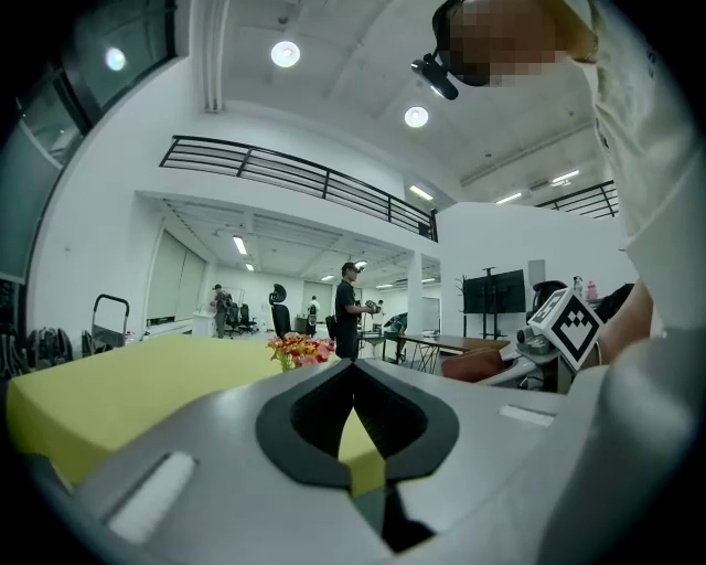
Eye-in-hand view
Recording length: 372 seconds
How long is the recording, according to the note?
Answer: 372 seconds
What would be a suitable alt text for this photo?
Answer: A fisheye view past a gripper's dark jaws into a bright, white two-level workspace with people in the background.
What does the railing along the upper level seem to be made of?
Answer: It seems to be made of dark painted metal.
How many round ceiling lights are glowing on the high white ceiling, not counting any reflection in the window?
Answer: Two
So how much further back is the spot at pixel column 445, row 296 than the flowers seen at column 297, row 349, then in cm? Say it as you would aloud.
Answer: three hundred twenty-nine centimetres
